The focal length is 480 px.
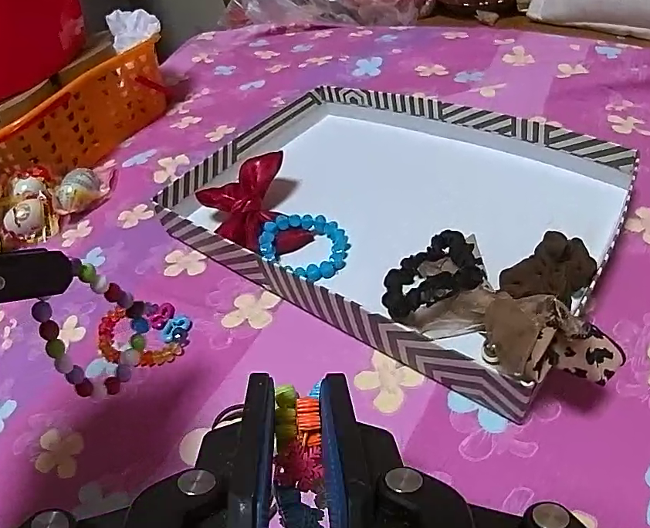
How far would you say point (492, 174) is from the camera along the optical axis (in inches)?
14.29

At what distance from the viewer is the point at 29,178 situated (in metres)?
0.48

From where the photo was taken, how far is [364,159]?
1.375 feet

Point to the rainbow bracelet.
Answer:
(147, 333)

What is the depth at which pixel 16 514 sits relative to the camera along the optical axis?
21.7 cm

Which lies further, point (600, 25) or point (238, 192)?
point (600, 25)

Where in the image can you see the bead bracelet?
(72,337)

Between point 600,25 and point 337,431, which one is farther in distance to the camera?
point 600,25

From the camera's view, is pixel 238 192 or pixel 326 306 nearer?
pixel 326 306

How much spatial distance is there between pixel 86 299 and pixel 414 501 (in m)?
0.36

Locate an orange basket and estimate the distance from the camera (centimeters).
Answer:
(80, 114), 53.5 centimeters

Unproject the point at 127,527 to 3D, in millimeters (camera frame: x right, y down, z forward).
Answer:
(-30, 41, 61)

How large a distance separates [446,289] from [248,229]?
162 mm

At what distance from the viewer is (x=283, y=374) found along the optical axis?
0.27 metres

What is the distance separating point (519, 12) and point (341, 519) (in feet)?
3.26

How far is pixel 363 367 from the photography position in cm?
26.0

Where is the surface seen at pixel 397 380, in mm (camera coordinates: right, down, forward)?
(40, 62, 250)

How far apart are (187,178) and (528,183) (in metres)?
0.28

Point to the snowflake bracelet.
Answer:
[298,455]

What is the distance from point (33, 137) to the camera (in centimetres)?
48.0

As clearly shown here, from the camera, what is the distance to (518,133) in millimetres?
361
